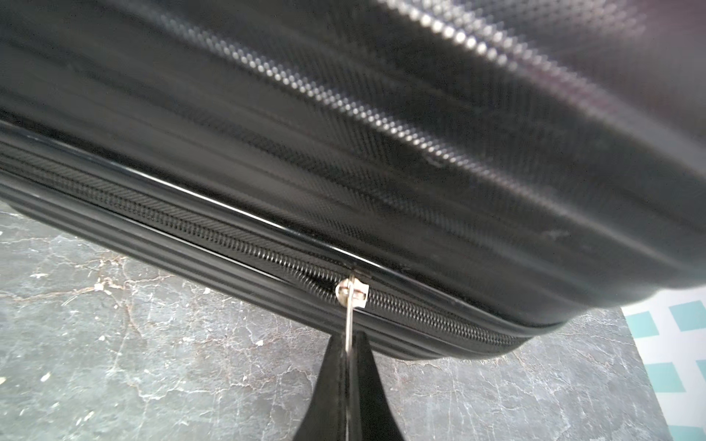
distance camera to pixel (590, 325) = 11.8 inches.
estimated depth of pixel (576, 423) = 9.0 inches.
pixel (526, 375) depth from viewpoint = 9.3 inches.
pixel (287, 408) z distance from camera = 6.5 inches.
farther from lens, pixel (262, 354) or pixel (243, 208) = Pixel (262, 354).
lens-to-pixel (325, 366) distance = 3.1 inches.
